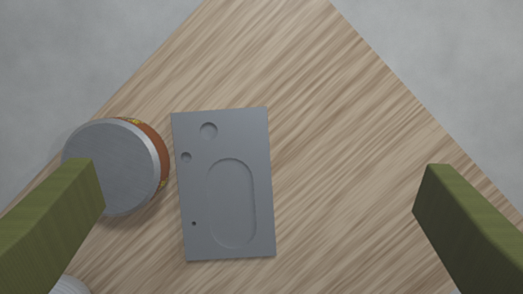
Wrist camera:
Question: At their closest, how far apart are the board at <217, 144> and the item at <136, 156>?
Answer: ~0.2 inches.

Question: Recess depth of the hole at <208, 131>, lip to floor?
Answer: ~0.2 inches.

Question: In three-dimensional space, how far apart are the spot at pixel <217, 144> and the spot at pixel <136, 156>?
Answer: ~2.7 inches.

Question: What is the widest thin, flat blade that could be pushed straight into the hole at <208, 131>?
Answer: ~0.6 inches.

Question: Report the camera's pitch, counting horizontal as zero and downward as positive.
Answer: ~83 deg.

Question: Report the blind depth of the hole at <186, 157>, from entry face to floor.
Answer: ~0.3 inches.

